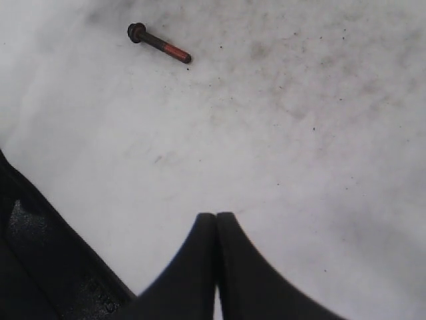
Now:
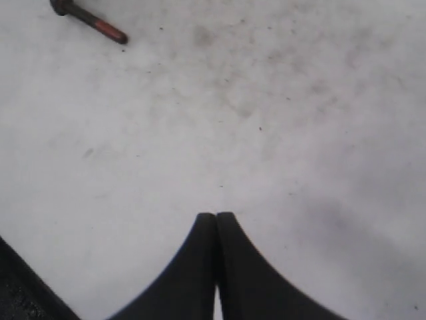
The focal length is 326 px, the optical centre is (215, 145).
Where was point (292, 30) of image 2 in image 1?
[342, 37]
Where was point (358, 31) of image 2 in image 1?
[407, 33]
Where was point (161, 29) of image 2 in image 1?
[221, 47]
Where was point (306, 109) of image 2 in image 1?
[359, 108]
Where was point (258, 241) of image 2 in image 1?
[316, 236]
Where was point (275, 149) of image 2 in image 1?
[329, 147]
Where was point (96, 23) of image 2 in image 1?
[165, 47]
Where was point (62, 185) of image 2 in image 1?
[134, 188]
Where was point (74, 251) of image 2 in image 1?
[144, 248]
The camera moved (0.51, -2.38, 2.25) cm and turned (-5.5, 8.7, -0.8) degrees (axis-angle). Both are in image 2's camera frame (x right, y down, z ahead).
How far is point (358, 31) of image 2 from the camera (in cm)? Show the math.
In image 1: (407, 33)
Lens distortion: small
With the camera's turn undone = (407, 33) rotated by (5.5, -8.7, 0.8) degrees = (353, 9)
Shift in y = 9 - 31 = -22 px
Pixels from centre = 9 - 145 = -136 px
Depth = (focal length * move down - pixels from centre * move ahead) / shift = (326 * (-2.38) - (-136) * 2.25) / (-22) = (-775.88 - (-306)) / (-22) = -469.88 / (-22) = 21.4 cm
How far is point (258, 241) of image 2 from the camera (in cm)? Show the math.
In image 1: (316, 236)
Lens distortion: small
With the camera's turn undone = (316, 236) rotated by (5.5, -8.7, 0.8) degrees = (261, 202)
Shift in y = 202 - 241 = -39 px
Pixels from centre = 202 - 145 = 57 px
Depth = (focal length * move down - pixels from centre * move ahead) / shift = (326 * (-2.38) - 57 * 2.25) / (-39) = (-775.88 - 128.25) / (-39) = -904.13 / (-39) = 23.2 cm
